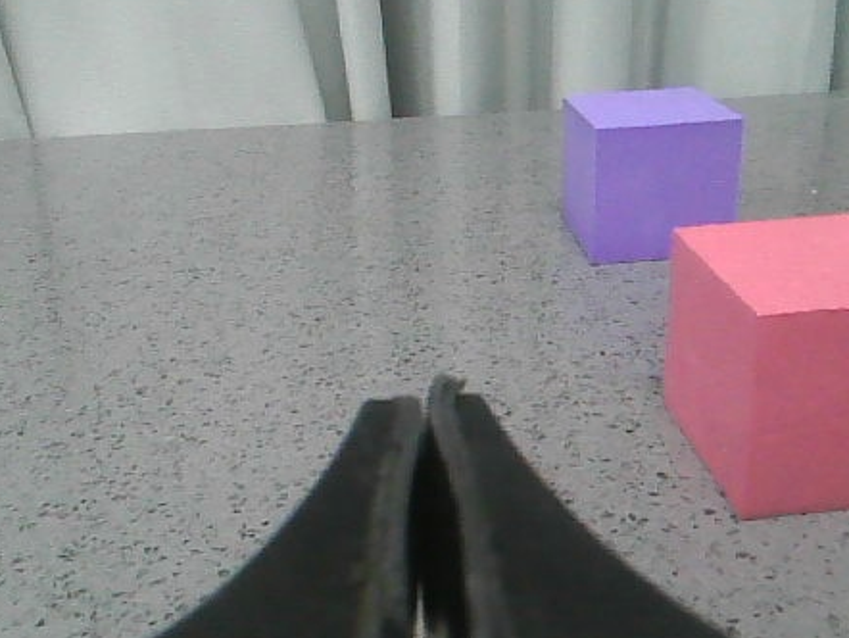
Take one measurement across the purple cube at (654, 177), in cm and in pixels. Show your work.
True size ≈ 7.6 cm
Edge pixels: (649, 91), (659, 258)
Apparent size = √((659 - 649)² + (258 - 91)²) = 167 px
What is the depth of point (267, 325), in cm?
35.8
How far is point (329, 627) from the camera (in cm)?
6.8
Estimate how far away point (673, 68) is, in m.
0.687
